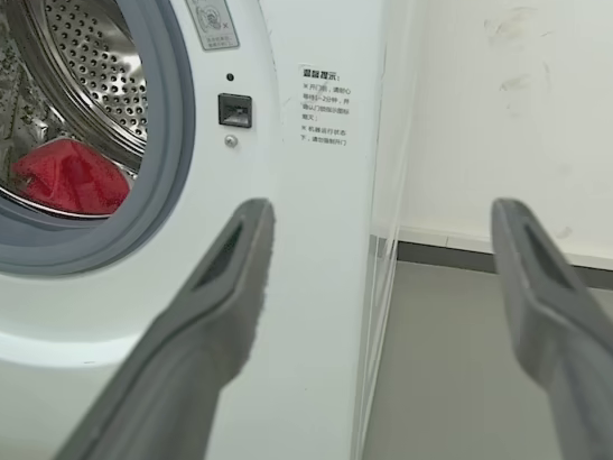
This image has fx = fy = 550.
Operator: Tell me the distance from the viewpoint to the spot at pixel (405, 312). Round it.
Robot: 96cm
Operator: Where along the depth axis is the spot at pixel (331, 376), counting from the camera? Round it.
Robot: 45cm
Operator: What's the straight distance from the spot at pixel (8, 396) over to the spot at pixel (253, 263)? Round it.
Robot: 56cm
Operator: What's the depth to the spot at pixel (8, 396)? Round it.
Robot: 57cm
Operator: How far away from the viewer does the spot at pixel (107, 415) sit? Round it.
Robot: 7cm
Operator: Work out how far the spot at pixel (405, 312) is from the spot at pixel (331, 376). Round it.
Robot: 53cm
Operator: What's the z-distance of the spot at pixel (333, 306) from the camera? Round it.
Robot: 42cm
